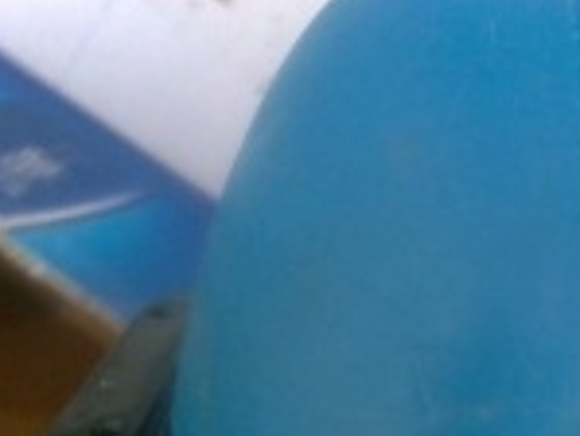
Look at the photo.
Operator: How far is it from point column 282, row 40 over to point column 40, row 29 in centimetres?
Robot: 10.9 cm
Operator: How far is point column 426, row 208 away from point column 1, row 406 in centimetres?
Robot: 30.3 cm
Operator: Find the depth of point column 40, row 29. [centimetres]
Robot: 40.2 cm
